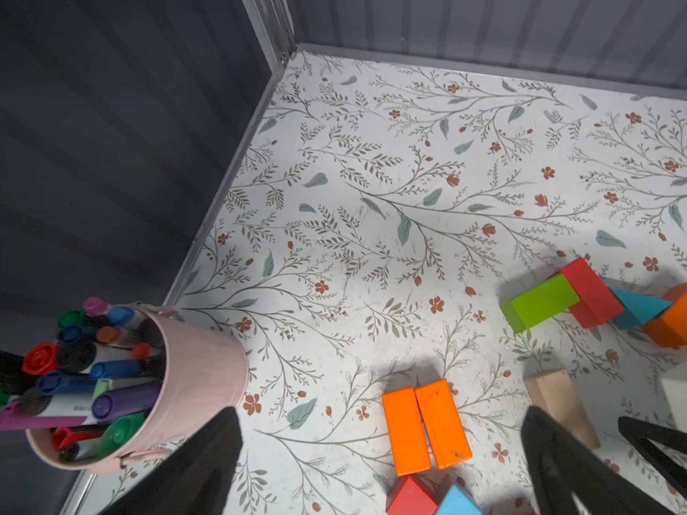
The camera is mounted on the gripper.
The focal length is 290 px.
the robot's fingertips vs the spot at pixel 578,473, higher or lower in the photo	higher
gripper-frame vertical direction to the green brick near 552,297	down
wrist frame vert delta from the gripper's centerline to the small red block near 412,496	17 cm down
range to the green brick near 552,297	28 cm
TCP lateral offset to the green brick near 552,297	17 cm to the right
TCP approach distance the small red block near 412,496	6 cm
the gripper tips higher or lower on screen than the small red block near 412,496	higher
